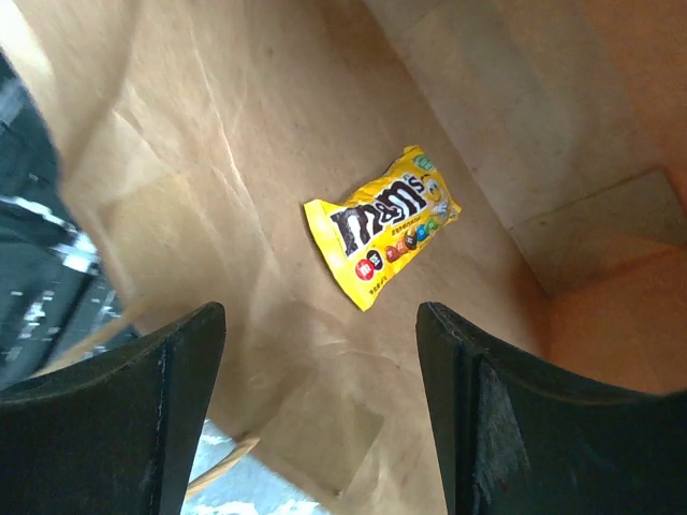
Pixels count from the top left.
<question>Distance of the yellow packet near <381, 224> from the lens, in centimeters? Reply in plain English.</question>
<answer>From the viewpoint of this photo, the yellow packet near <381, 224> is 24.1 centimeters away.</answer>
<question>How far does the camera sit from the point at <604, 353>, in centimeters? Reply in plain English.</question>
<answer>In camera coordinates, the point at <604, 353> has a depth of 26.6 centimeters.</answer>
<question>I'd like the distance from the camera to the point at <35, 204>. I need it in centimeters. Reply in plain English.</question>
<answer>The range from the camera to the point at <35, 204> is 19.4 centimeters.</answer>
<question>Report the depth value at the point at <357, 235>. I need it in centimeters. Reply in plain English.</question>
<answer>From where the picture was taken, the point at <357, 235> is about 22.9 centimeters away.</answer>
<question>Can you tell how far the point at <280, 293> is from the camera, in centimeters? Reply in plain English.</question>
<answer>The depth of the point at <280, 293> is 20.5 centimeters.</answer>
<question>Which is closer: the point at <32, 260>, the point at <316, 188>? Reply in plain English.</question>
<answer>Of the point at <32, 260> and the point at <316, 188>, the one in front from the camera's view is the point at <32, 260>.</answer>
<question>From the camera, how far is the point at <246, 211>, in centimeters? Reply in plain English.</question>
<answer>Seen from the camera, the point at <246, 211> lies at a depth of 20.0 centimeters.</answer>
